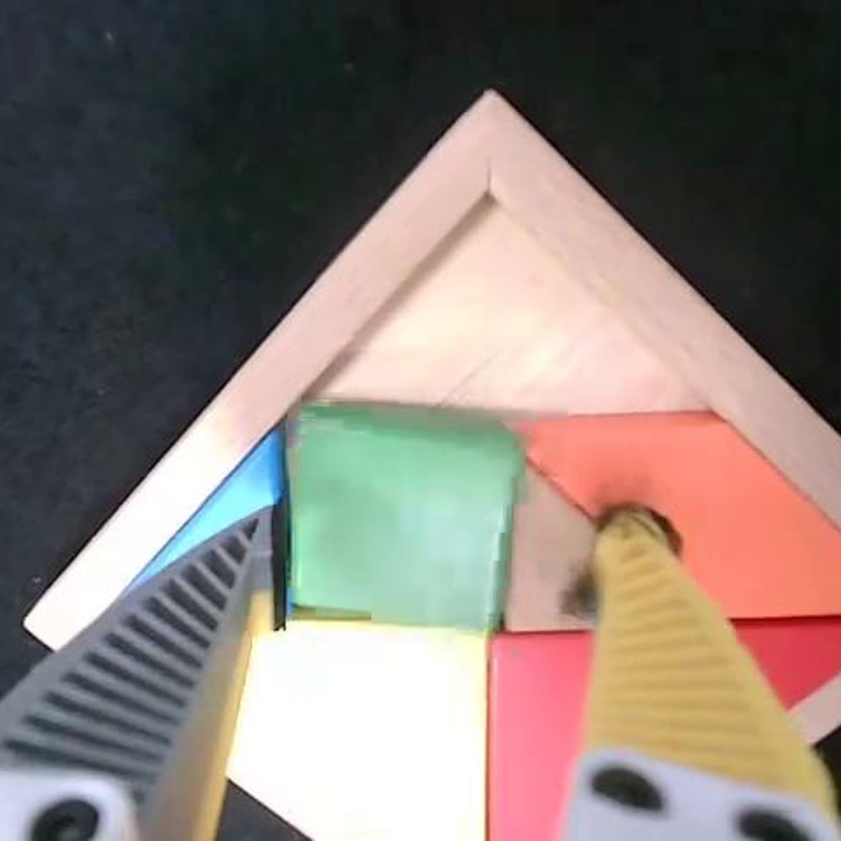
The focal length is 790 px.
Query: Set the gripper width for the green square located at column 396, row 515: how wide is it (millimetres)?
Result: approximately 35 mm
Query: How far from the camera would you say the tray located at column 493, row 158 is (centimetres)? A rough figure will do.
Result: approximately 11 cm
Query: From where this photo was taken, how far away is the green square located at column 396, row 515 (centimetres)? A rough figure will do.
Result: approximately 13 cm
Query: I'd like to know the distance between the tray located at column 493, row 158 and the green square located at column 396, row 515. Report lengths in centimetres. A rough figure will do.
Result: approximately 6 cm
